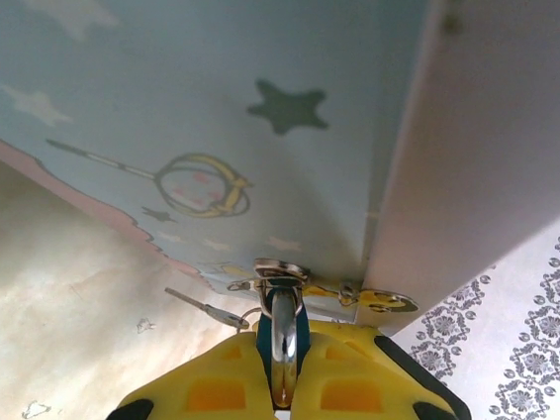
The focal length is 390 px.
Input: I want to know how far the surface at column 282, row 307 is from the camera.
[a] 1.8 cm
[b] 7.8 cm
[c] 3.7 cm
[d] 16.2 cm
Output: b
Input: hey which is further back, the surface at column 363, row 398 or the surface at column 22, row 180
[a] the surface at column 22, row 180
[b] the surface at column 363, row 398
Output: a
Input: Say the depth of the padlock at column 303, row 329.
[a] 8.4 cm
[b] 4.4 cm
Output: a
